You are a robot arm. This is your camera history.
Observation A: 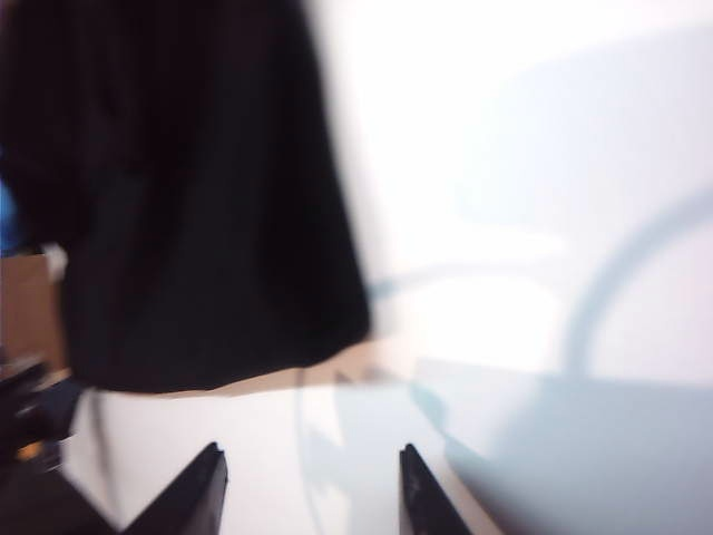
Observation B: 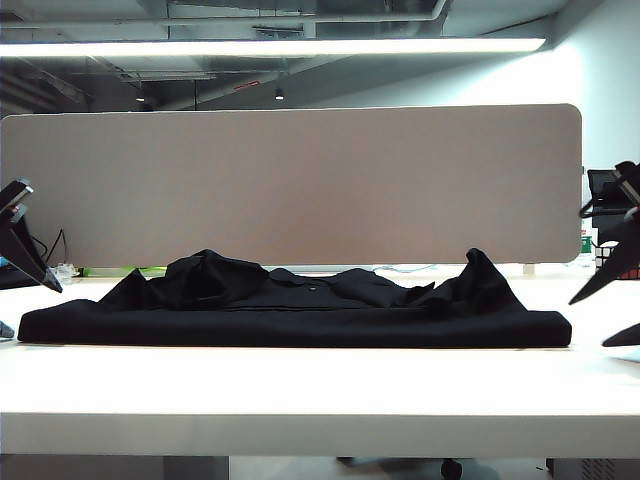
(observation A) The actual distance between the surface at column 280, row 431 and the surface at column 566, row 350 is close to 12.8 centimeters.
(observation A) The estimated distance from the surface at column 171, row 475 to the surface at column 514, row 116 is 31.2 centimeters.
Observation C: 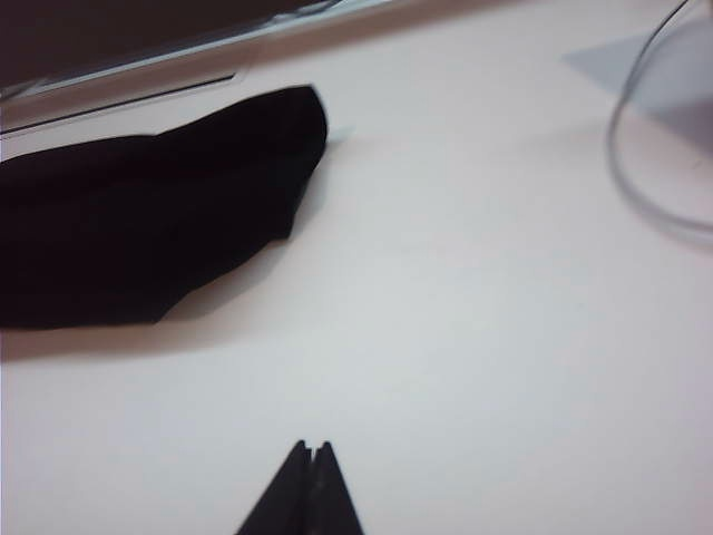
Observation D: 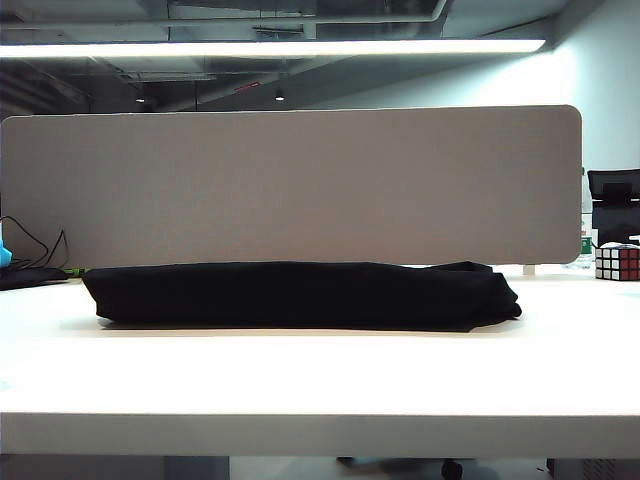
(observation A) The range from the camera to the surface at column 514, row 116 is 9.0 centimeters.
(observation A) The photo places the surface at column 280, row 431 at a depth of 18.9 centimeters.
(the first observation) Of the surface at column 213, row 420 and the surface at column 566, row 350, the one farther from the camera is the surface at column 213, row 420.
